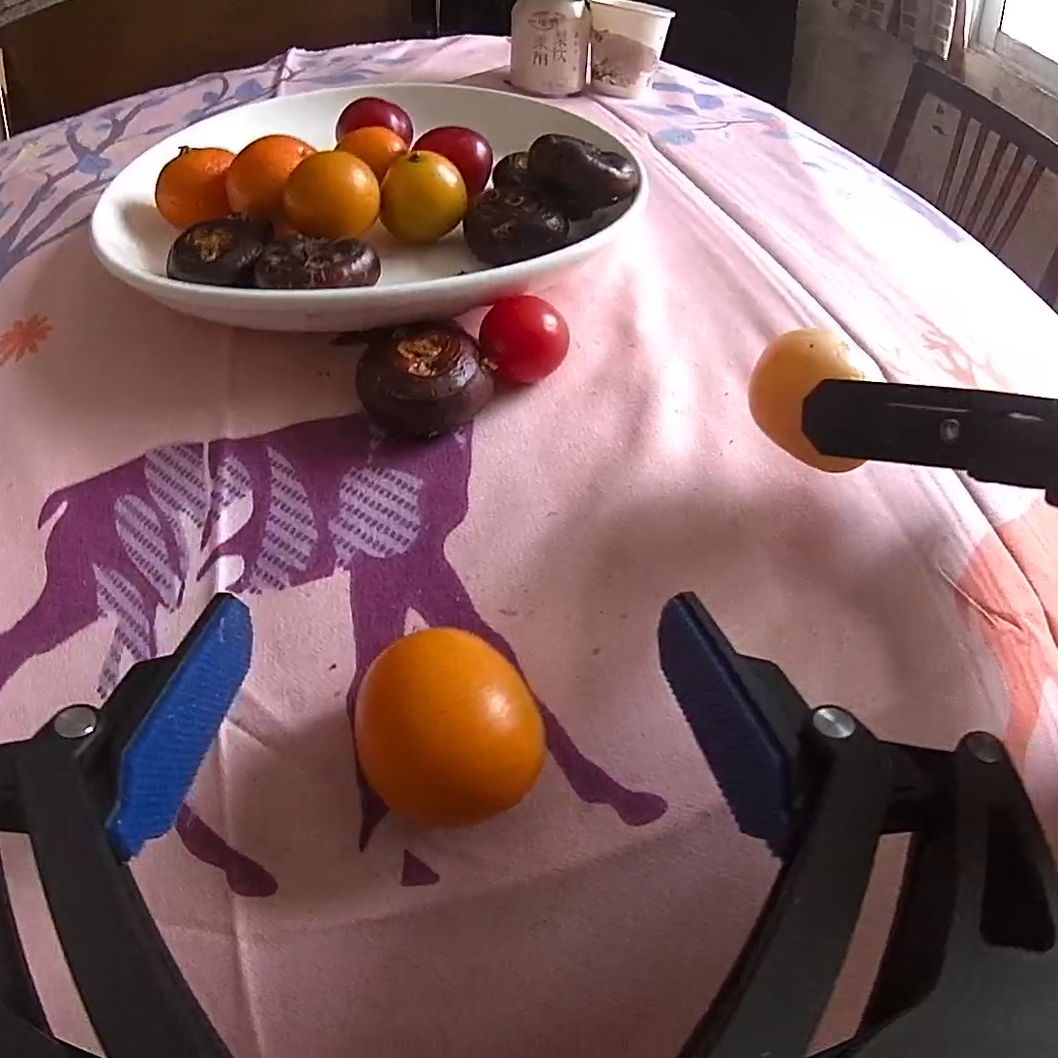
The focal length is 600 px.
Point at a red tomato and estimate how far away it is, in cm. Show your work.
Location: (525, 337)
Opposite edges: (498, 301), (549, 375)
Size in the image = sqrt((549 - 498)**2 + (375 - 301)**2) = 90 px
Real size ~ 2.8 cm
Distance from the camera = focal length * real size / size in the image = 600 * 2.8 / 90 = 18.7 cm
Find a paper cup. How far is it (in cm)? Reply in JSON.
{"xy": [624, 47], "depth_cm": 39.2}
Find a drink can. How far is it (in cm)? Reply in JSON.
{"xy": [546, 43], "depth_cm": 39.1}
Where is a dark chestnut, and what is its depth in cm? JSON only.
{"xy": [426, 378], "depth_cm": 16.9}
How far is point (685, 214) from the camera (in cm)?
28.2
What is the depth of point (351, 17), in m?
0.931
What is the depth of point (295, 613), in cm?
14.2
